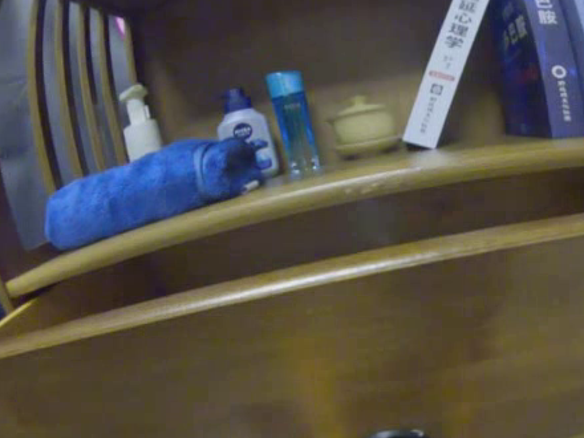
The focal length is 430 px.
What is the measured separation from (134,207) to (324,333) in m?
0.239

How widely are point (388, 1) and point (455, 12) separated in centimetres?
19.4

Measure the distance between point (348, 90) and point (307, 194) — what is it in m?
0.368

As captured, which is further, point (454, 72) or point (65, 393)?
point (454, 72)

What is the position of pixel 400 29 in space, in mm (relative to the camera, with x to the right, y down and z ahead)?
(121, -305, 533)

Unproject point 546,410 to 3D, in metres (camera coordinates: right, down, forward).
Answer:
(0.087, 0.074, 0.117)

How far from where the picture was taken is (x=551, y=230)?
0.110 metres

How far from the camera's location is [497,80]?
51.5 centimetres

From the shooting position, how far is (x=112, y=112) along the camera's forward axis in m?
0.497

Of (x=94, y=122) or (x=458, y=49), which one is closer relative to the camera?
(x=458, y=49)

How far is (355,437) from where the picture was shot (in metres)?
0.129

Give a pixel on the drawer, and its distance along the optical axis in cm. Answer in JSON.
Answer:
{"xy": [400, 340], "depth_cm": 12.0}

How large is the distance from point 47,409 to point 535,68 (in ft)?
1.451

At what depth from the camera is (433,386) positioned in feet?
0.399

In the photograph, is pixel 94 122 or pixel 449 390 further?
pixel 94 122

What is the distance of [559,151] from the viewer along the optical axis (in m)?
0.222

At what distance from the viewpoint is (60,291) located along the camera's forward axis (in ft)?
1.044

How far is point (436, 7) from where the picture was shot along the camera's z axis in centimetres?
52.0
